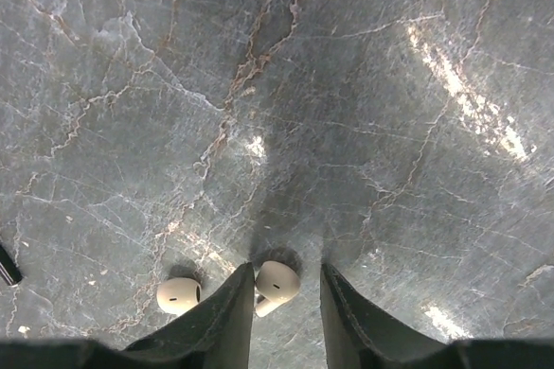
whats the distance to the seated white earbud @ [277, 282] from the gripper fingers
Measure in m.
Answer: 0.005 meters
